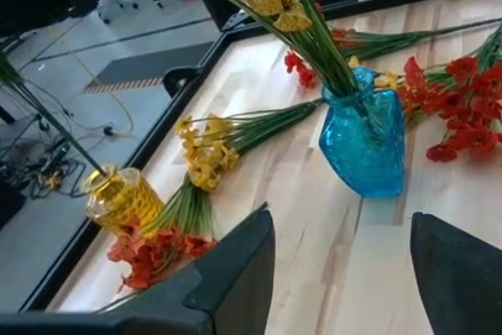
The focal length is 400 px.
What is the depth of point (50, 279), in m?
0.482
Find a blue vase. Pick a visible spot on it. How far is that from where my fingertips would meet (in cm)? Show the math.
Where the fingertips would meet: at (344, 229), depth ≈ 11.0 cm
Blue vase: at (362, 132), depth ≈ 34.6 cm
Ahead = object depth − fingertip depth = 34.6 − 11.0 = 23.6 cm
Right of the fingertips ≈ 3.7 cm
Down from the fingertips ≈ -4.2 cm
Distance = √(ahead² + right² + down²) = √(23.6² + 3.7² + (-4.2)²) = 24.3 cm
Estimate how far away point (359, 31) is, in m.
0.662
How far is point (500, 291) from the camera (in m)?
0.065
